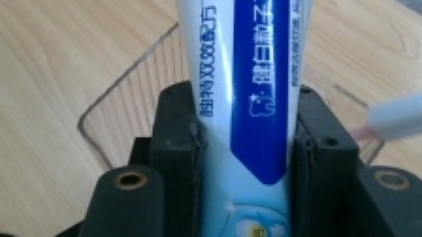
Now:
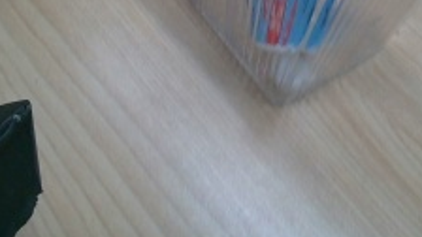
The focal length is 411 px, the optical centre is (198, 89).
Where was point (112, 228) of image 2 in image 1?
out of view
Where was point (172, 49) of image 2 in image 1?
out of view
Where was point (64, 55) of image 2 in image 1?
out of view
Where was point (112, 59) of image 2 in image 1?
out of view
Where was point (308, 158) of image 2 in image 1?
out of view
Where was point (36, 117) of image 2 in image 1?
out of view
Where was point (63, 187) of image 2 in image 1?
out of view
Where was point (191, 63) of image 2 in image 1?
out of view
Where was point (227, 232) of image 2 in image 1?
out of view
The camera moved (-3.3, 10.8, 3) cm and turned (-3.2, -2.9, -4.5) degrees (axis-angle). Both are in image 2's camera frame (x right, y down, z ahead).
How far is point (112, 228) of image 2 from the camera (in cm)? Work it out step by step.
Match in image 1: out of view, so can't triangulate
Depth ~ 18.1 cm
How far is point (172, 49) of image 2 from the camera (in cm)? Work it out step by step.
Match in image 1: out of view, so can't triangulate
Depth ~ 23.0 cm
